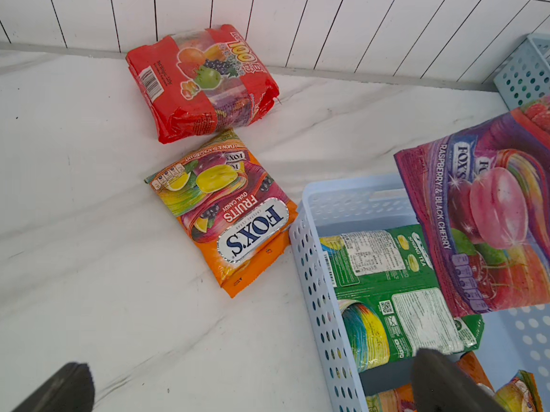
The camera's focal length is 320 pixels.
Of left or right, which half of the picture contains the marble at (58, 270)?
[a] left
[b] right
[a] left
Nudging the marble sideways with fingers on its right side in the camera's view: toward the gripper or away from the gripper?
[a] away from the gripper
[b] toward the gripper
[a] away from the gripper
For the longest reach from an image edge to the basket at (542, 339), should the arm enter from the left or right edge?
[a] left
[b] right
[a] left
